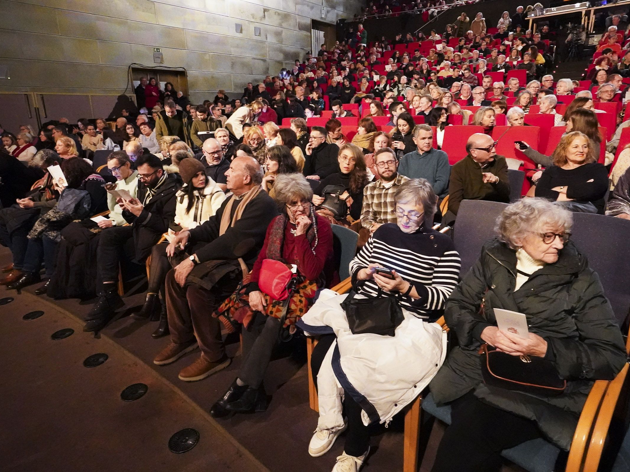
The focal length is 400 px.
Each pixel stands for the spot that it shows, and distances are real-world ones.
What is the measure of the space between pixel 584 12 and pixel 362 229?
11.7 m

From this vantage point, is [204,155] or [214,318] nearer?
[214,318]

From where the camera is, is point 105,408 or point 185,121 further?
point 185,121

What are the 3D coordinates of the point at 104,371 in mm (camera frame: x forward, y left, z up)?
(2493, 1251, -812)

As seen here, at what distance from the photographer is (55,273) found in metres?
3.46

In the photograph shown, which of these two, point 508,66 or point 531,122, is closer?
point 531,122

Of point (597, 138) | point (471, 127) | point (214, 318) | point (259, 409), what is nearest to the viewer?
point (259, 409)

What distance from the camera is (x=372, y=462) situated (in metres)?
1.68

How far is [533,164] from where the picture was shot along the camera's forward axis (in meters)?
3.71

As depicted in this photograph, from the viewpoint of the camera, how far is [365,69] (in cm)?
1165

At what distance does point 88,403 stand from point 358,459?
4.94ft

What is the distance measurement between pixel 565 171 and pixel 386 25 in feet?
50.2

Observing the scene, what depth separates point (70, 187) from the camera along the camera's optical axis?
11.8ft

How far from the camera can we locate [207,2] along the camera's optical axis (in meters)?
12.2

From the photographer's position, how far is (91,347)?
2761mm

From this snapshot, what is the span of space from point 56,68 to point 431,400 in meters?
11.0

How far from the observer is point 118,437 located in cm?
197

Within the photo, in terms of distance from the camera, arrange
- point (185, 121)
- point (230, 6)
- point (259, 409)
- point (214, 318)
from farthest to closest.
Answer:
point (230, 6) → point (185, 121) → point (214, 318) → point (259, 409)

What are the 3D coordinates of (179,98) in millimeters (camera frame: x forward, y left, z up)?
(11047, 3597, 3685)

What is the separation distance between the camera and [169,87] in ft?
36.0

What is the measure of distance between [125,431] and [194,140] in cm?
580

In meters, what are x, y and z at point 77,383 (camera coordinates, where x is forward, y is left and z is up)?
(2.40, 1.35, -0.84)

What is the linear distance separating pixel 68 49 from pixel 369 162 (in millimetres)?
9229
